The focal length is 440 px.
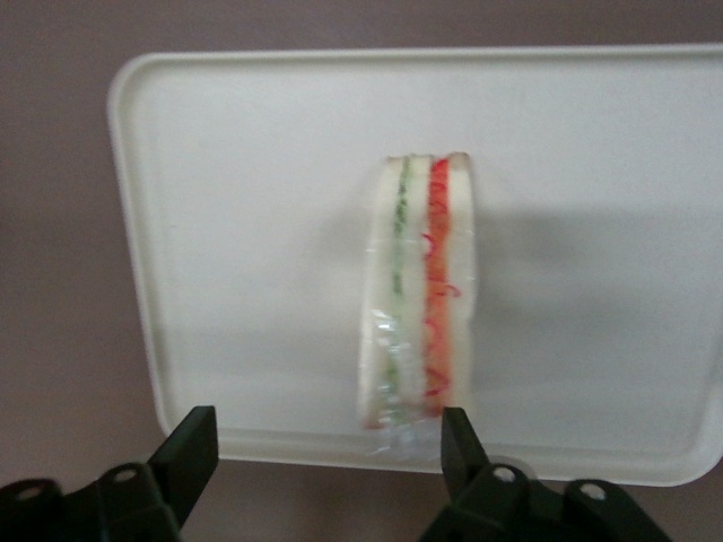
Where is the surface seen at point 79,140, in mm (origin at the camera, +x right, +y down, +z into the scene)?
(-174, -83, 266)

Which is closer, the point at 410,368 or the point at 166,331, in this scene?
the point at 410,368

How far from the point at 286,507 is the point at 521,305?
0.771 feet

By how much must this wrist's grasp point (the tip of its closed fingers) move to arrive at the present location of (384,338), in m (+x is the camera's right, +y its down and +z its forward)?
(0.021, -0.025, 0.036)

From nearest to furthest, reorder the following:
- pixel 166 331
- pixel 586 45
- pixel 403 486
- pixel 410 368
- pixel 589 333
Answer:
pixel 410 368
pixel 586 45
pixel 589 333
pixel 166 331
pixel 403 486

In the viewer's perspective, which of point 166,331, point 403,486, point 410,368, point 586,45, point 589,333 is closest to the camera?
point 410,368

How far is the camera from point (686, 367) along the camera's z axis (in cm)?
26.8

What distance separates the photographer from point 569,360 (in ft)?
0.90

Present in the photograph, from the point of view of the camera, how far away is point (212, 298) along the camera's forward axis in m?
0.29

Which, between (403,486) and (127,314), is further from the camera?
(403,486)

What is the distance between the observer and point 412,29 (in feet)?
0.75

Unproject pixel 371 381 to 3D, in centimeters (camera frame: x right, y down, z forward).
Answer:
(0.3, 4.8, 20.2)

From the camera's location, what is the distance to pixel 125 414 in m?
0.33

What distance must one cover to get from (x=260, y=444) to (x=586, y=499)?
0.870 feet

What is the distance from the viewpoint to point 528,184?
0.802 feet

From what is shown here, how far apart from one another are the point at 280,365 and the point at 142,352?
100 millimetres

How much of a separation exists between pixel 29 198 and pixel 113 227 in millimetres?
57

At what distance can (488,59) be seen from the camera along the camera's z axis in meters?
0.23

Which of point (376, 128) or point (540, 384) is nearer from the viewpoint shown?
point (376, 128)

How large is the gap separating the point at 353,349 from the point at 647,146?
205mm

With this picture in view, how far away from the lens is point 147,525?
8.4cm

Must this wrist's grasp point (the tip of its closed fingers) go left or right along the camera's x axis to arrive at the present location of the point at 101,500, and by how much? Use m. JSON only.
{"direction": "left", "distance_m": 0.048}

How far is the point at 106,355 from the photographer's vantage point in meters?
0.31

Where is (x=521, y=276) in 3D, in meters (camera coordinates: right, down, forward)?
(0.093, -0.001, 0.260)

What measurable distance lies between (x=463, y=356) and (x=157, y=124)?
0.21 metres

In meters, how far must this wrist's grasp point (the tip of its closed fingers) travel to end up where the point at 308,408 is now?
0.15

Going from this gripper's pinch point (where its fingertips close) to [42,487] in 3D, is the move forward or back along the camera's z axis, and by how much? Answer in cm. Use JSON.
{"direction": "back", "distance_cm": 6.0}
